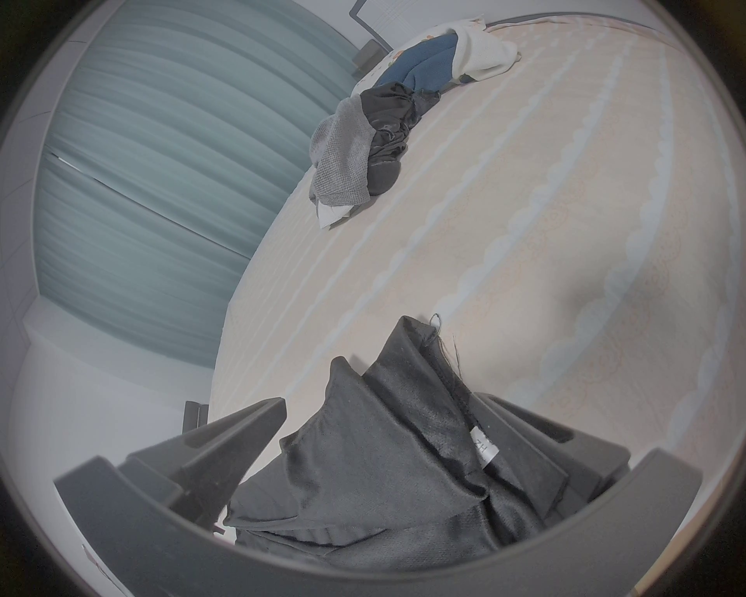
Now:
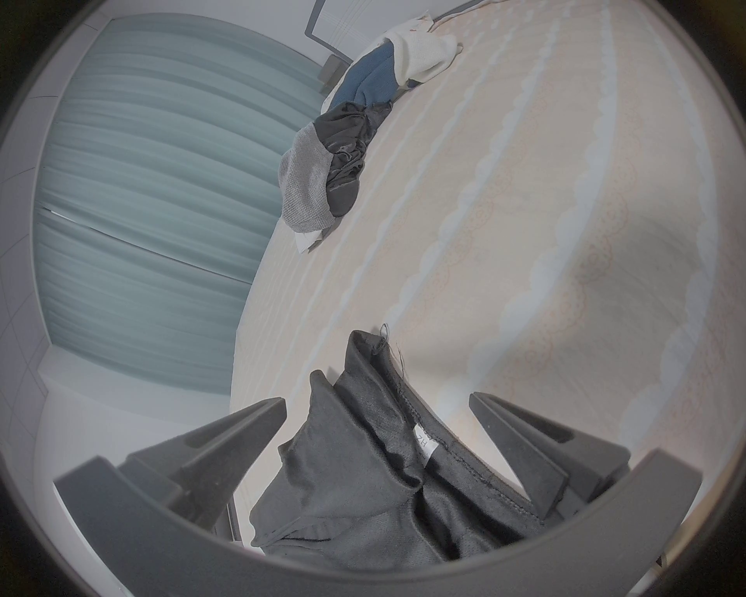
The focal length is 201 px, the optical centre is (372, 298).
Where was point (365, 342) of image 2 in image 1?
[415, 330]
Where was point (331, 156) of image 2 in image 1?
[374, 132]
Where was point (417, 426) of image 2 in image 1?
[476, 429]
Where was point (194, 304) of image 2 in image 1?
[188, 271]
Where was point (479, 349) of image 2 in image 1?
[553, 350]
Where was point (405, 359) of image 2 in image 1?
[461, 354]
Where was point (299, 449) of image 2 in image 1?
[305, 444]
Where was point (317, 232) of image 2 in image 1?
[347, 208]
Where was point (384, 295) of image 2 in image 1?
[436, 283]
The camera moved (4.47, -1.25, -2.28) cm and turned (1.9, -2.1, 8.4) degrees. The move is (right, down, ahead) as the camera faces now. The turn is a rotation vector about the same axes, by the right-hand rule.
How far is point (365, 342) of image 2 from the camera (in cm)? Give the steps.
In image 1: (415, 330)
Lens distortion: small
Corrected for the turn = (415, 330) rotated by (-1.9, 2.1, -8.4) degrees = (428, 330)
Parallax in x = 428 - 365 = 63 px
Pixels from centre = 428 - 372 = 56 px
Depth = (focal length * move right - pixels from centre * move ahead) / parallax = (201 * 4.47 - 56 * (-2.28)) / 63 = (898.47 - (-127.68)) / 63 = 1026.15 / 63 = 16.3 cm
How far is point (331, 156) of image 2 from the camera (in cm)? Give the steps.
In image 1: (374, 132)
Lens distortion: too large to triangulate
Depth ≈ 30.0 cm
